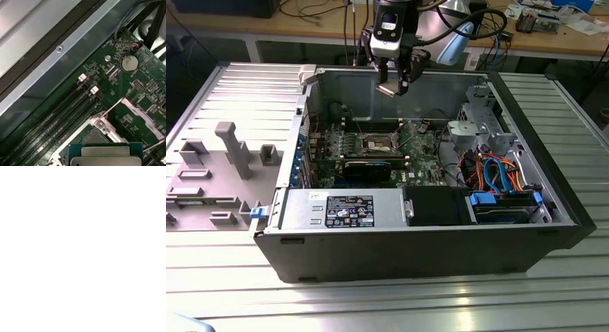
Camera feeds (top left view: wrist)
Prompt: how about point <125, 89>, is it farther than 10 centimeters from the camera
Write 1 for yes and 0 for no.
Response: 1

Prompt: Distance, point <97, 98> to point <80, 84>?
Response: about 2.8 centimeters

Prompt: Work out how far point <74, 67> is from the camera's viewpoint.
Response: about 31.4 centimeters

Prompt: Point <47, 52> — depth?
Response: about 17.4 centimeters

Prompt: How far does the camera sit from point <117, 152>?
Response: about 16.4 centimeters

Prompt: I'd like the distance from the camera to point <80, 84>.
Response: about 31.5 centimeters

